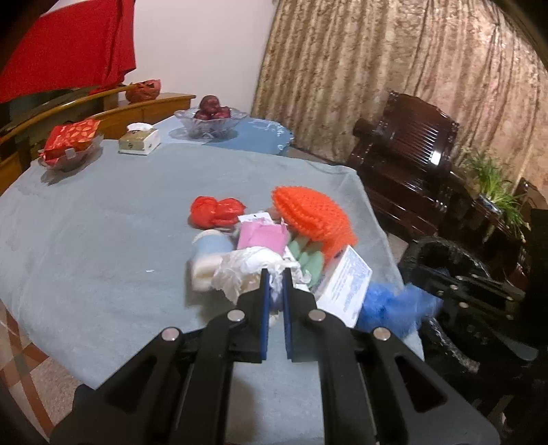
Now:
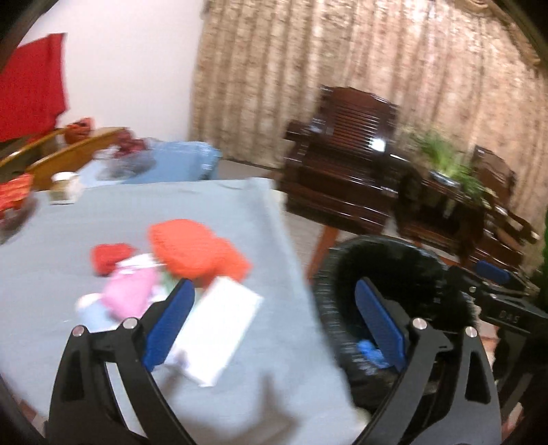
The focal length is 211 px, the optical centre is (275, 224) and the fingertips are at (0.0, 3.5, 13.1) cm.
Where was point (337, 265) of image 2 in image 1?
[419, 255]
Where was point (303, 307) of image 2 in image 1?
[399, 283]
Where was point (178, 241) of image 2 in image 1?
[309, 205]
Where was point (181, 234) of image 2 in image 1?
[310, 199]
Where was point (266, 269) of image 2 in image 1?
[366, 247]
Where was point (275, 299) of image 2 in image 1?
[377, 273]
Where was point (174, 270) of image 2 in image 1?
[302, 231]
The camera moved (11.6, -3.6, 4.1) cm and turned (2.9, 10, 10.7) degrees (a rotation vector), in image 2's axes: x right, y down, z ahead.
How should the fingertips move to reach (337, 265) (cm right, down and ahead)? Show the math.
Same point in image 1: (419, 255)
Lens distortion: too large to triangulate
Depth by eye ≈ 32.3 cm
Right of the camera ≈ 10.0 cm
Down from the camera ≈ 6.6 cm
Offset = (right, down, depth) - fingertips = (10.0, 6.6, 32.3) - (0.0, 3.5, 13.1) = (10.0, 3.1, 19.2) cm
Between the fingers? no
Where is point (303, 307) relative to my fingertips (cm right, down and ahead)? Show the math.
Same point in image 1: (399, 283)
Lens distortion: too large to triangulate
Depth by eye ≈ 25.7 cm
Right of the camera ≈ 3.7 cm
Down from the camera ≈ 10.8 cm
Offset = (right, down, depth) - fingertips = (3.7, 10.8, 25.7) - (0.0, 3.5, 13.1) = (3.7, 7.3, 12.6) cm
Between the fingers? no
